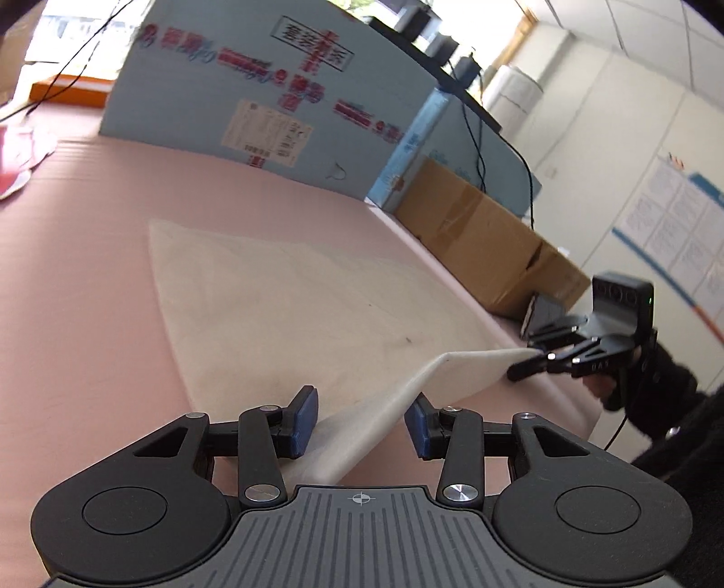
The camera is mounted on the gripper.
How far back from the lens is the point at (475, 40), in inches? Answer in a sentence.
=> The point at (475, 40) sits about 87.5 inches away.
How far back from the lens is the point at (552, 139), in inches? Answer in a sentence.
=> The point at (552, 139) sits about 76.9 inches away.
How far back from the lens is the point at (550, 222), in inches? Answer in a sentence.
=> The point at (550, 222) sits about 80.2 inches away.
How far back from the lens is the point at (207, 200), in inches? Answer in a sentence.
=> The point at (207, 200) sits about 11.6 inches away.
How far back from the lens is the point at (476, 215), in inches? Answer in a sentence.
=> The point at (476, 215) sits about 19.9 inches away.
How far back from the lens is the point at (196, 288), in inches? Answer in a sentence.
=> The point at (196, 288) sits about 7.5 inches away.
